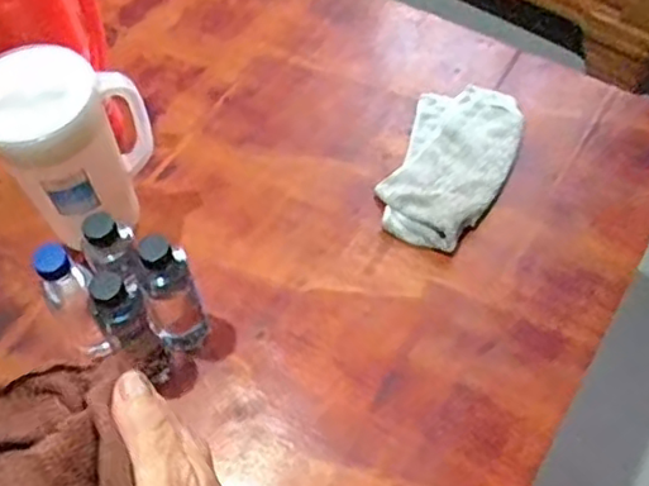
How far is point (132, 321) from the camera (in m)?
0.735
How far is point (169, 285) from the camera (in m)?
0.744
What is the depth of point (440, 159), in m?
0.921
